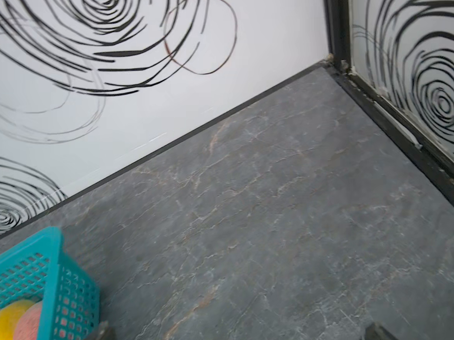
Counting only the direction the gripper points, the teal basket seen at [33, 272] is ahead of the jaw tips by 7.1 inches.
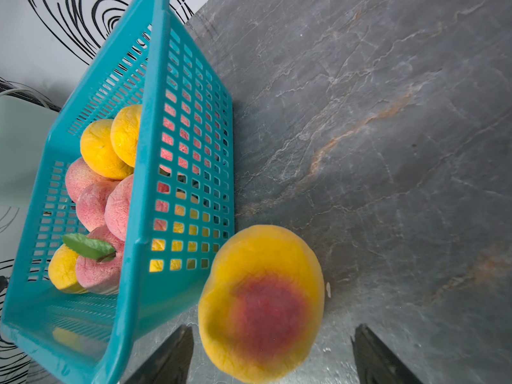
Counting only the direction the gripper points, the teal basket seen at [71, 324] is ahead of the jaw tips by 2.4 inches.
